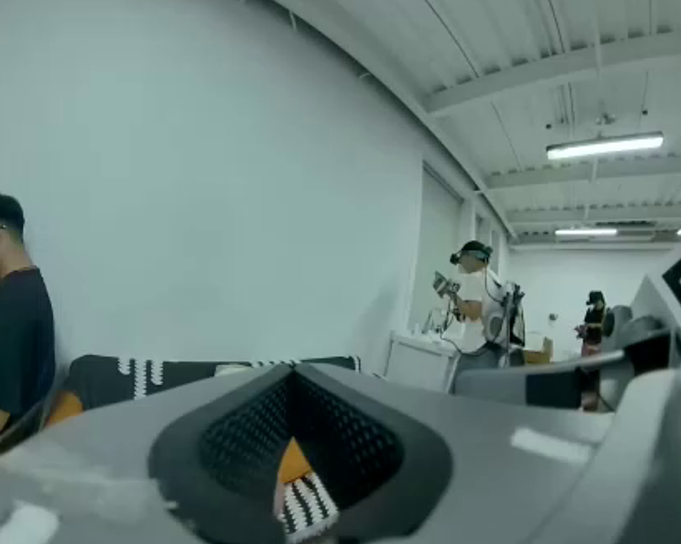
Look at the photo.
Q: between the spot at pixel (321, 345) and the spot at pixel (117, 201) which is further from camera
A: the spot at pixel (321, 345)
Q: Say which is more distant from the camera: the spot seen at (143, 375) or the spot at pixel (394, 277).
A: the spot at pixel (394, 277)
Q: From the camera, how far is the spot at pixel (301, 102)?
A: around 1.21 m
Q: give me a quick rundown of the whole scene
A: It's a white room with a beamed ceiling and long strip lights, seen past large grey and black hardware in the foreground. One person in dark clothing is cut off at the left edge, and on the right someone in a white top with headgear and a backpack-like rig stands by a white cabinet holding a device. Another person with dark headgear is further back, and a dark item with white patterned bands sits along the wall.
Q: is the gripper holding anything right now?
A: I can't see it clearly holding anything, though a bit of orange and some black-and-white patterned material show through the gap in the dark mesh part.
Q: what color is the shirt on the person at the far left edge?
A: Black or very dark navy
